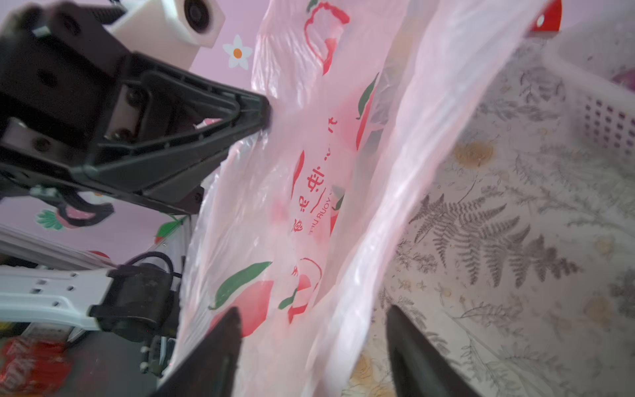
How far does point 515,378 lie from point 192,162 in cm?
29.8

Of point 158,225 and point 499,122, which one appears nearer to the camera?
point 499,122

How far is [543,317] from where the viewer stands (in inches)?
7.99

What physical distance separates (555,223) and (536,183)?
0.163 ft

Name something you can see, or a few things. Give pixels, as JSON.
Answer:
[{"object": "pink bag", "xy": [343, 192]}]

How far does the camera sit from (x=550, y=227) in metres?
0.235

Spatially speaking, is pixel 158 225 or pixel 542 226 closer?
pixel 542 226

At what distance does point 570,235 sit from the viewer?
0.224 meters

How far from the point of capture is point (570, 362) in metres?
0.183

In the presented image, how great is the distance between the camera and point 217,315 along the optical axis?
134mm

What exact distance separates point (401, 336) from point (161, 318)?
37.0 cm

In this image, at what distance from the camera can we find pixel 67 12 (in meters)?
0.094

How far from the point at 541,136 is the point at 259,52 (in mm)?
362

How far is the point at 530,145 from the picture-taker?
0.288m

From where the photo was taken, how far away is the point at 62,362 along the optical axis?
0.494 metres

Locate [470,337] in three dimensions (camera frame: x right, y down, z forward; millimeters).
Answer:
(156, 134, 220)

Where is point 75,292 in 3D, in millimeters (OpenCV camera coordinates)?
(-301, 118, 282)
